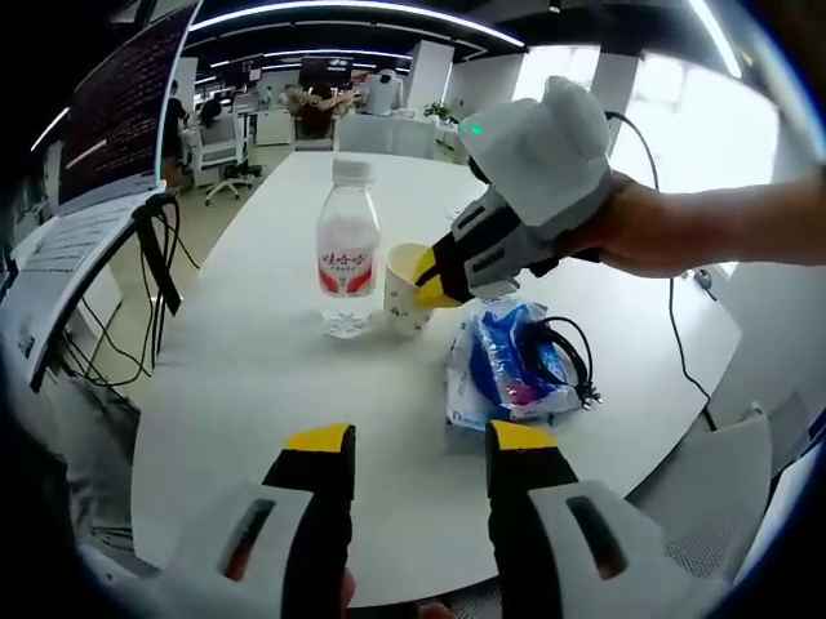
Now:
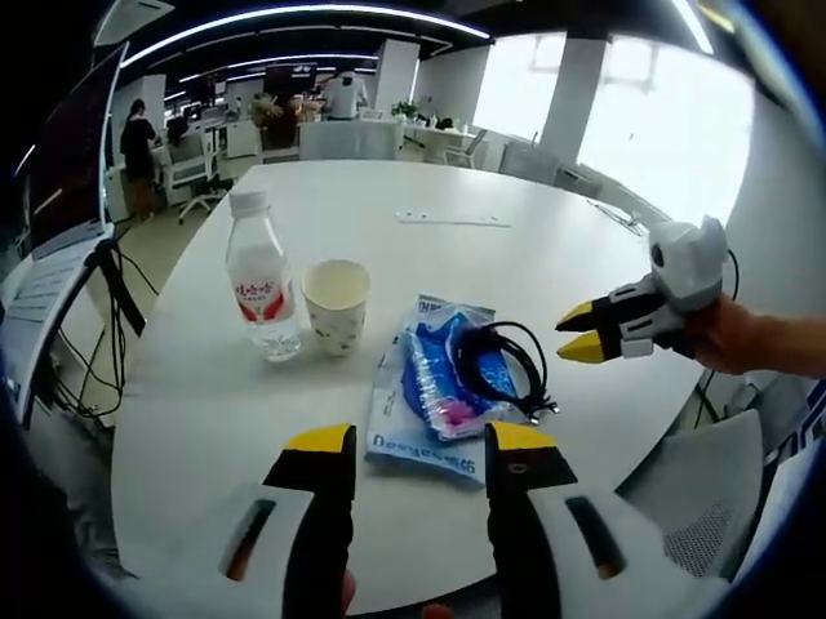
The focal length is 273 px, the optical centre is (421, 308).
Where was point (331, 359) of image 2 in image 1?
[399, 340]
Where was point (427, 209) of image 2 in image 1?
hidden
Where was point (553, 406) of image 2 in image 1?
[597, 397]
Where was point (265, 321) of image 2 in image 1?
[346, 294]
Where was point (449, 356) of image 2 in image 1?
[514, 344]
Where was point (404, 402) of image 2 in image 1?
[473, 384]
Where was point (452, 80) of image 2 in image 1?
[484, 86]
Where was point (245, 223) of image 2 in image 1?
[343, 192]
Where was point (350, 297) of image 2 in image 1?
hidden
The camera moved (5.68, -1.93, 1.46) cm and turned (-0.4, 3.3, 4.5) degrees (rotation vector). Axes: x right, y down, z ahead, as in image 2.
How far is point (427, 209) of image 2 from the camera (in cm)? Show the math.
Match in image 1: hidden, so can't triangulate
Depth by eye: about 61.9 cm
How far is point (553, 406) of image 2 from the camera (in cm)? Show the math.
Match in image 1: (597, 397)
Lens distortion: too large to triangulate
Depth by eye: about 25.4 cm
